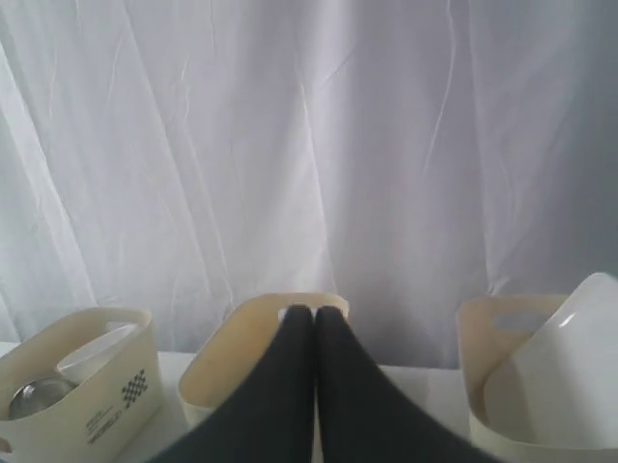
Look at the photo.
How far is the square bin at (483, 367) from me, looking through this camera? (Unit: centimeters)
approx. 65.8 cm
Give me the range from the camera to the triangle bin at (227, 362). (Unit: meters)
approx. 0.673 m
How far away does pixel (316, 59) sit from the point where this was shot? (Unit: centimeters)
approx. 67.4 cm
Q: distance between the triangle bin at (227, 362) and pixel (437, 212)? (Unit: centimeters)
approx. 36.8 cm
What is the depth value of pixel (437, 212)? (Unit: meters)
approx. 0.717 m
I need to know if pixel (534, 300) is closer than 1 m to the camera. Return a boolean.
true
